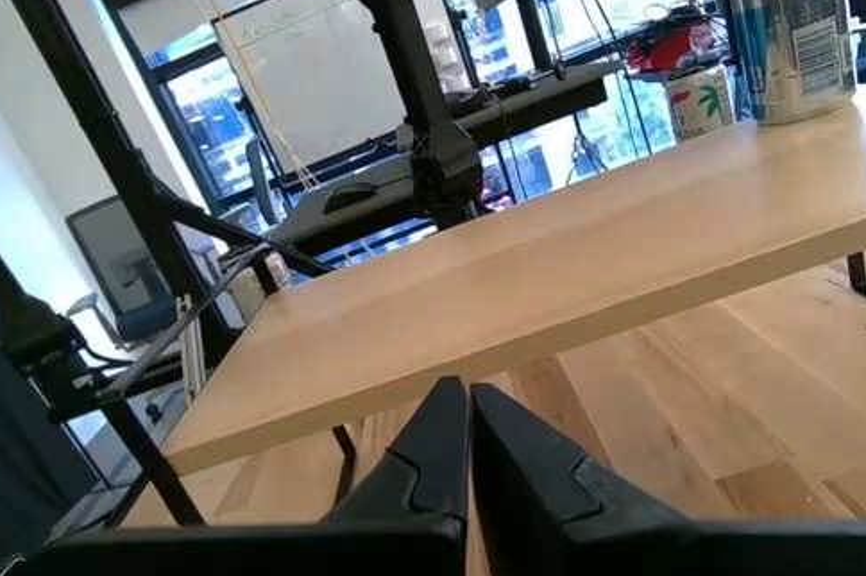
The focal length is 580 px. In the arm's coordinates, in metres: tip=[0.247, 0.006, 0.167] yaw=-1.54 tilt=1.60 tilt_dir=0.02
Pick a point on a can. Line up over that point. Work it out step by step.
Can: pixel (789, 13)
Spot straight below the gripper: (542, 563)
Offset right in the image ~ 0.205 m
Offset up in the image ~ 0.240 m
Image right, in the arm's axes = (cos(yaw), sin(yaw)) = (cos(-1.54), sin(-1.54)) = (0.031, -1.000)
Image up, in the arm's axes = (-sin(yaw), cos(yaw)) = (1.000, 0.031)
Move = offset right * image right + offset up * image up = 0.205 * (0.031, -1.000) + 0.240 * (1.000, 0.031) = (0.246, -0.198) m
New position = tip + move = (0.247, 0.006) + (0.246, -0.198) = (0.493, -0.192) m
Length of the move = sqrt(0.246**2 + (-0.198)**2) = 0.316 m
Lined up before the move (within 0.02 m)? 0.316 >= 0.02, so no
